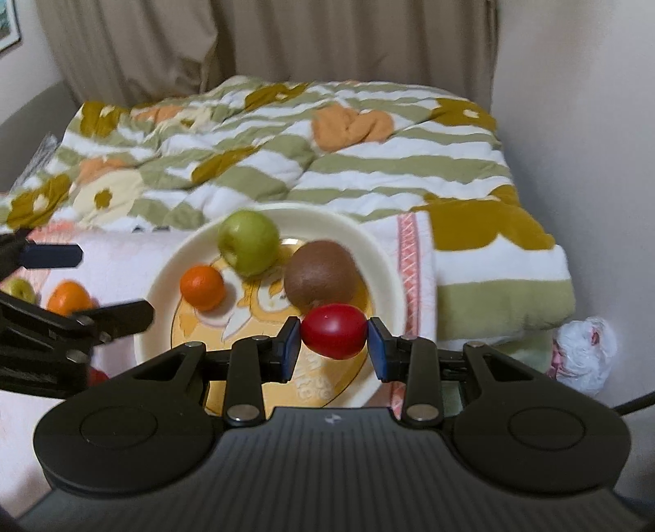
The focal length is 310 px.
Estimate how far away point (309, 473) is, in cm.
4.1
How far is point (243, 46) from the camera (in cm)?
106.1
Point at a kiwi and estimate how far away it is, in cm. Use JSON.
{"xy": [321, 274], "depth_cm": 20.3}
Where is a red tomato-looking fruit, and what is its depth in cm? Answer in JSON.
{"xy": [335, 329], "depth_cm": 13.1}
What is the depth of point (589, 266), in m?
0.484
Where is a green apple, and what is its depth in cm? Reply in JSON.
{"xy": [249, 239], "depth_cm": 22.3}
